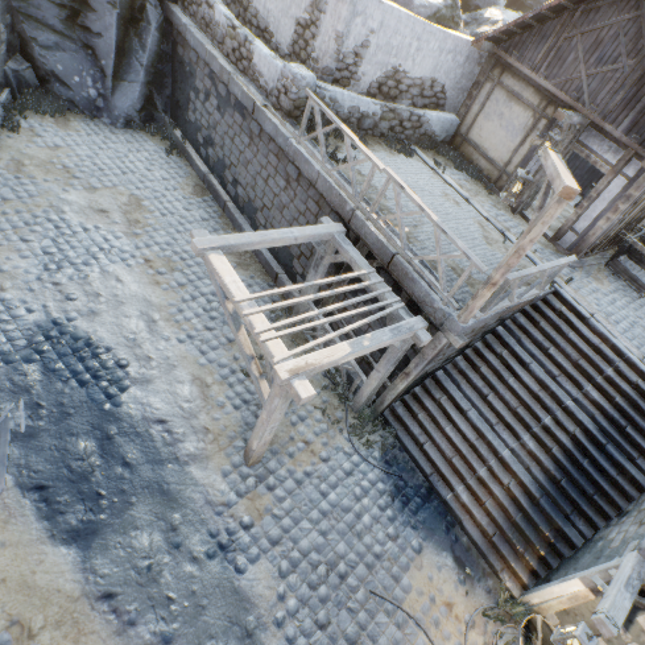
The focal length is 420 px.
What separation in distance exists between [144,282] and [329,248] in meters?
4.55

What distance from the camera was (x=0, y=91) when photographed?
12.8 meters

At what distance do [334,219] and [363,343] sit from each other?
4.22 meters

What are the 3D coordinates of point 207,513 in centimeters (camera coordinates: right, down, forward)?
(-193, 330, 744)

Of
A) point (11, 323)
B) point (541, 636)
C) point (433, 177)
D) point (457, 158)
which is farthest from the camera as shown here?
point (457, 158)

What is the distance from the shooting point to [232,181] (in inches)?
506

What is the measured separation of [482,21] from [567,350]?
1921 cm

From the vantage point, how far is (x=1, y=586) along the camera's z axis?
20.1ft

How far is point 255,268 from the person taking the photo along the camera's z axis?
11950 mm

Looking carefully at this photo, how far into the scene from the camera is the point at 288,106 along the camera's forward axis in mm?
10709

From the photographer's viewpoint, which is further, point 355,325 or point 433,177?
point 433,177

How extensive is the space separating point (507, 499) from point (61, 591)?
7.91 meters

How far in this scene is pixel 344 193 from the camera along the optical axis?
31.4ft

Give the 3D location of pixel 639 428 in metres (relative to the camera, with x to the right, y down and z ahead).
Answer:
(6.87, 2.29, 8.51)

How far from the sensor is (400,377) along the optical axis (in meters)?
9.04

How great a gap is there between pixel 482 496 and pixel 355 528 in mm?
2842

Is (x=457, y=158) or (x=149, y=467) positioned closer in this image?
(x=149, y=467)

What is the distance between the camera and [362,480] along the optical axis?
8685mm

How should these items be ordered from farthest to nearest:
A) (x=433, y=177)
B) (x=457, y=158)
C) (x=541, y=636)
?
1. (x=457, y=158)
2. (x=433, y=177)
3. (x=541, y=636)

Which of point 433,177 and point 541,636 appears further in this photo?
point 433,177

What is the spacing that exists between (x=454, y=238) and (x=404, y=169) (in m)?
4.98

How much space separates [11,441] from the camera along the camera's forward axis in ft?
24.1

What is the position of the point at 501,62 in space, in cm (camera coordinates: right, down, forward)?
(518, -744, 1175)
